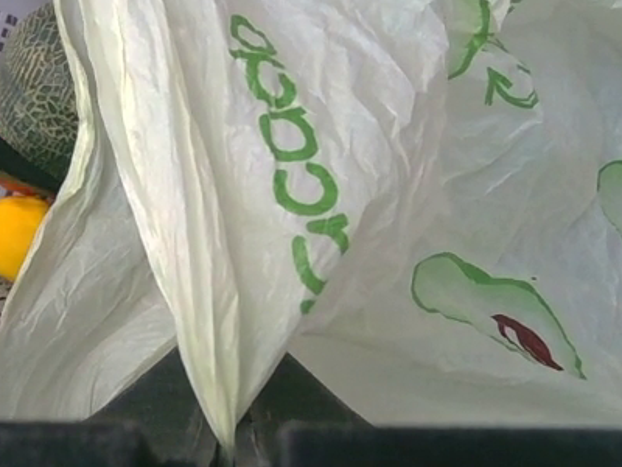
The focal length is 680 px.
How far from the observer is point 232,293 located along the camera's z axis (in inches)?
3.67

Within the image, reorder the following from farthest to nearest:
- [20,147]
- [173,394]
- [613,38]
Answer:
[20,147] > [613,38] > [173,394]

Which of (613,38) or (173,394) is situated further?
(613,38)

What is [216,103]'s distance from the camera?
107 mm

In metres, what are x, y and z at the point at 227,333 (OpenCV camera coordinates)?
(-0.011, 0.013, 0.090)

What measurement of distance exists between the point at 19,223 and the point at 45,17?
14.6 cm

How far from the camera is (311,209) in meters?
0.105

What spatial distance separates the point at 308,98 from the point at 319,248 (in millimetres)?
28

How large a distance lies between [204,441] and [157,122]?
0.050 m

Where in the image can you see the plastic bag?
[513, 105]

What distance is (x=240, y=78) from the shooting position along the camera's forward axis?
4.36 inches

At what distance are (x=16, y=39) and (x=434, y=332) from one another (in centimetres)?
29.4

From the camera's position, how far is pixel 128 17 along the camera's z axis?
10.5cm

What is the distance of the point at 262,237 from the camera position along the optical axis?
3.96 inches

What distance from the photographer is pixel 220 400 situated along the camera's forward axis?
8.3 cm

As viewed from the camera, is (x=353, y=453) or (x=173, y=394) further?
(x=173, y=394)

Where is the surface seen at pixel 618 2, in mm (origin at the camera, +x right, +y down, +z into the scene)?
(110, -84, 254)

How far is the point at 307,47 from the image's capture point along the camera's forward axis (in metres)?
0.120
